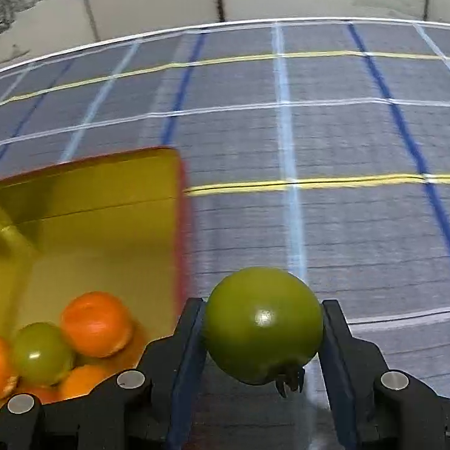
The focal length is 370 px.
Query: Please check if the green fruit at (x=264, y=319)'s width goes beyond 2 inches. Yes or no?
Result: no
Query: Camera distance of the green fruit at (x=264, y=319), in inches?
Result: roughly 3.8 inches
